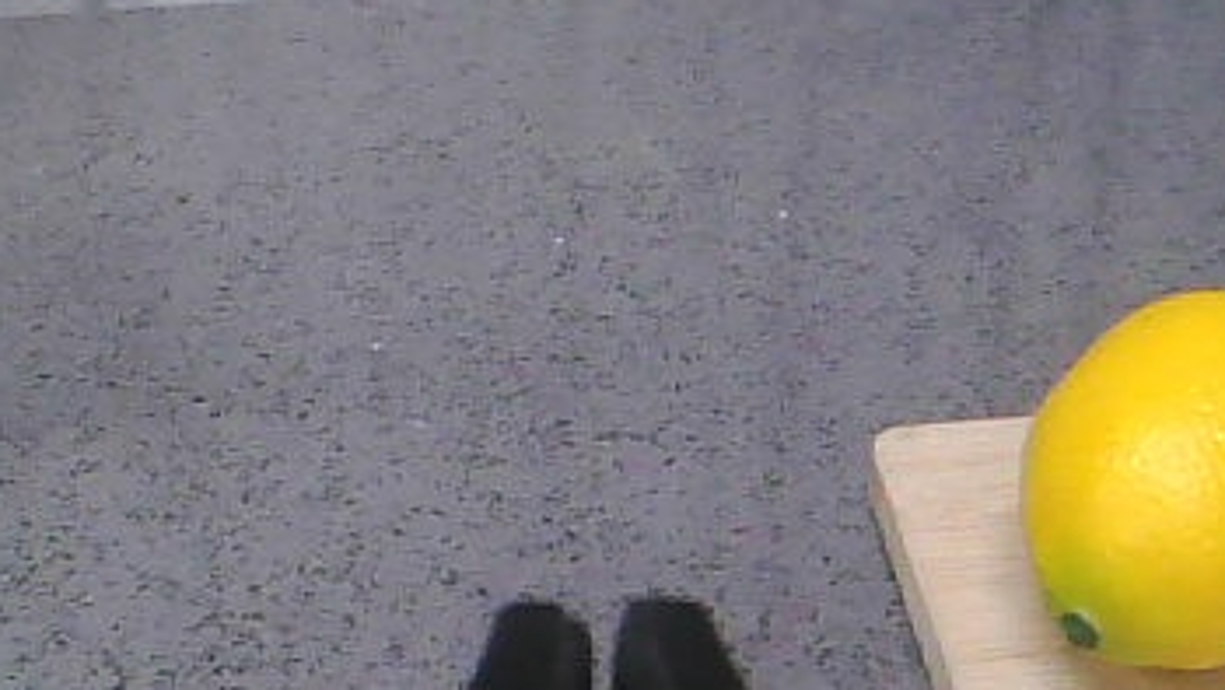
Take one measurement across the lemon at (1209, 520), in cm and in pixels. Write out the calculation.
Physical size ≈ 7.4 cm
Edges: (1209, 292), (1209, 667)
Size in the image = 667 - 292 = 375 px
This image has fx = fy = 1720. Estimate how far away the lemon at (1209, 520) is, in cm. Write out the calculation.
Distance = focal length × physical size / size in the image = 1720 × 7.4 / 375 = 33.9 cm
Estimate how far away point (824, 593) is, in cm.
40.7
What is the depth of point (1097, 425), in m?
0.34
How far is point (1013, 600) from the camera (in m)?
0.38
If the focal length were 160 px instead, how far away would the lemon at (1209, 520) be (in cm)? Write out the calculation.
Distance = focal length × physical size / size in the image = 160 × 7.4 / 375 = 3.2 cm
